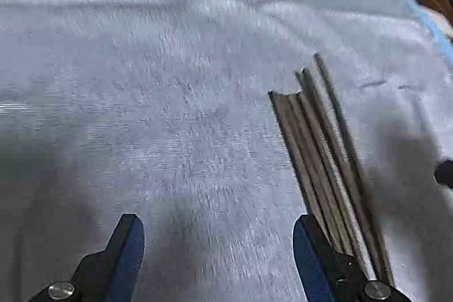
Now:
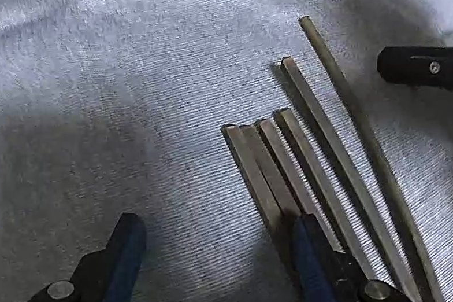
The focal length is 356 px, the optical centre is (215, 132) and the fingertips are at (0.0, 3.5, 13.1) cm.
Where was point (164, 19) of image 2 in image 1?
[241, 31]
